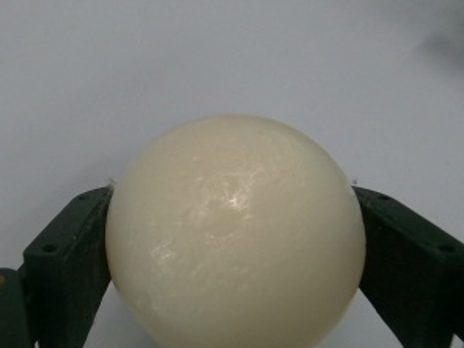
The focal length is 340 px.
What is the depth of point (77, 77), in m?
0.180
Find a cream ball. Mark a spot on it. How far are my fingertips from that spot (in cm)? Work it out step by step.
Where the fingertips would meet: at (221, 211), depth ~ 11.4 cm
Cream ball: at (236, 238), depth ~ 7.1 cm
Forward = object depth - fingertip depth = 7.1 - 11.4 = -4.3 cm
Right of the fingertips ~ 0.0 cm
Down from the fingertips ~ 0.3 cm
Total distance = sqrt(forward**2 + right**2 + down**2) = sqrt((-4.3)**2 + 0.0**2 + 0.3**2) = 4.3 cm
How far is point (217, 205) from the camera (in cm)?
7.3
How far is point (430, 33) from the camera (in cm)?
20.2
